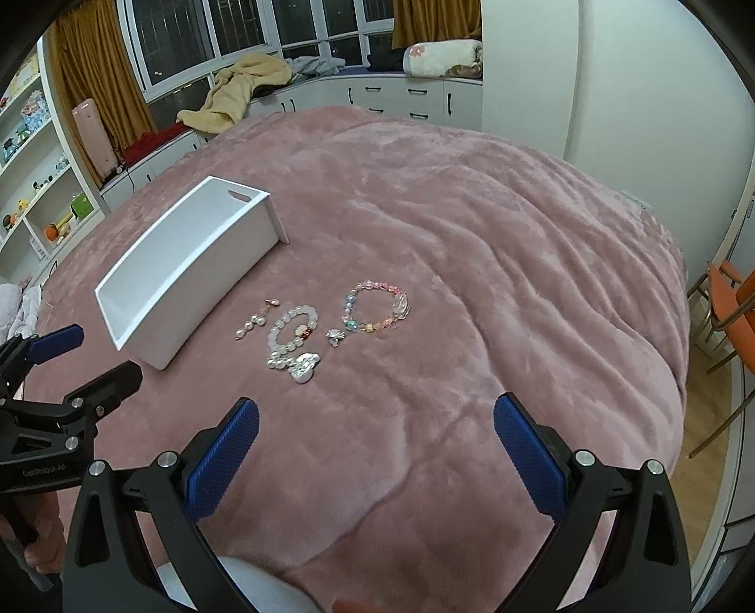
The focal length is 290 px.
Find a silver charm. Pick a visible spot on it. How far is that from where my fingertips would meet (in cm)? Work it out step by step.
Where the fingertips would meet: pixel (380, 393), depth ≈ 12.9 cm
Silver charm: pixel (305, 368), depth ≈ 29.9 cm
Forward = object depth − fingertip depth = 29.9 − 12.9 = 17.0 cm
Right of the fingertips ≈ -7.9 cm
Down from the fingertips ≈ 2.2 cm
Distance = √(forward² + right² + down²) = √(17.0² + (-7.9)² + 2.2²) = 18.9 cm
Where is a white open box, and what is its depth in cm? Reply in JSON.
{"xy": [189, 269], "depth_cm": 30.6}
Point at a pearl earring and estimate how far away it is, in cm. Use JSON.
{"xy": [255, 321], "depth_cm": 35.3}
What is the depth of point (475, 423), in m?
0.232
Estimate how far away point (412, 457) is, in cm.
23.1
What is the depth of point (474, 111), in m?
1.232
